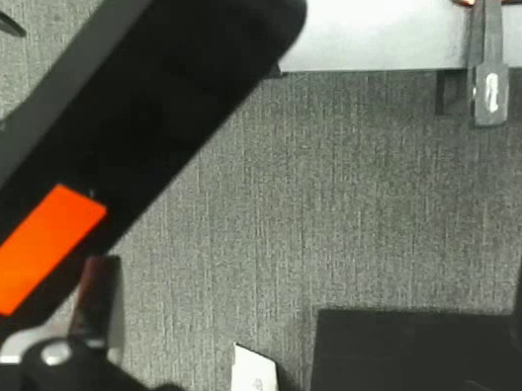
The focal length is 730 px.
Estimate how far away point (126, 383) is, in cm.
10.5
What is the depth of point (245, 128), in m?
1.242
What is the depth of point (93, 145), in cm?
16.2
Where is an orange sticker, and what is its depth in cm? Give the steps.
Position in the image: (63, 217)
Edge pixels: (12, 233), (51, 270)
Span in pixels = √((51 − 12)² + (270 − 233)²) = 54 px
True span ≈ 1.3 cm
Distance = focal length × true span ÷ span in pixels = 730 × 1.3 ÷ 54 = 17.6 cm
